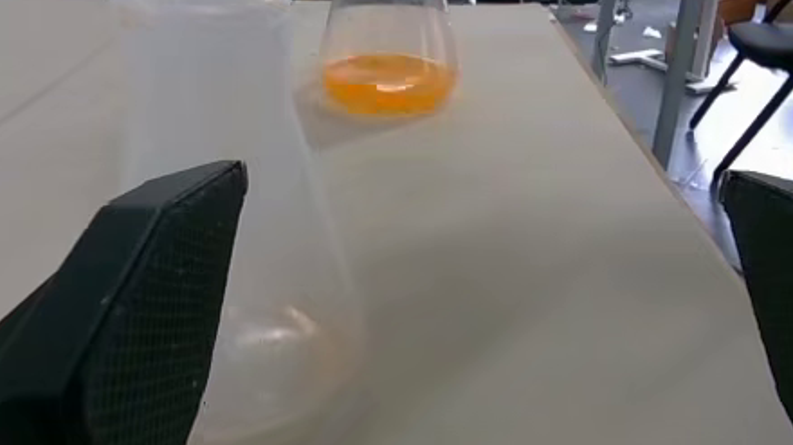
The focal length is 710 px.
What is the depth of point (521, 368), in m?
0.24
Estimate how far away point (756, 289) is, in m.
0.09
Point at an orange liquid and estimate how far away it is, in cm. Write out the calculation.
Position in the image: (368, 83)
Edge pixels: (325, 84), (453, 84)
Size in pixels = 453 - 325 = 128 px
Real size ~ 8.1 cm
Distance from the camera = focal length * real size / size in pixels = 710 * 8.1 / 128 = 44.9 cm
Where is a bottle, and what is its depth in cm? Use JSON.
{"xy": [388, 44], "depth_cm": 41.2}
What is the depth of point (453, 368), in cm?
24.1
